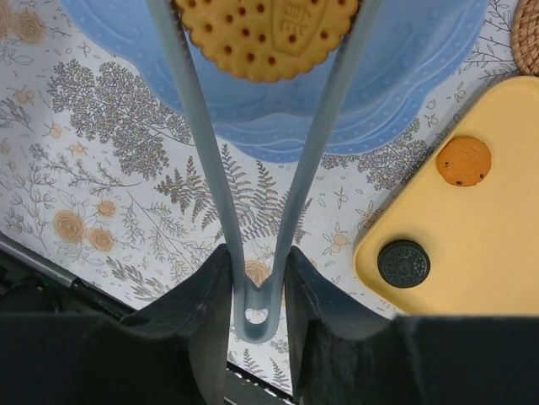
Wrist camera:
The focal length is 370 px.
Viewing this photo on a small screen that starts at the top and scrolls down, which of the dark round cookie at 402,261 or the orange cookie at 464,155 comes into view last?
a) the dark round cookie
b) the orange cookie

a

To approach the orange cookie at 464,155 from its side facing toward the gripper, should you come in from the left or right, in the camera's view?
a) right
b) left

b

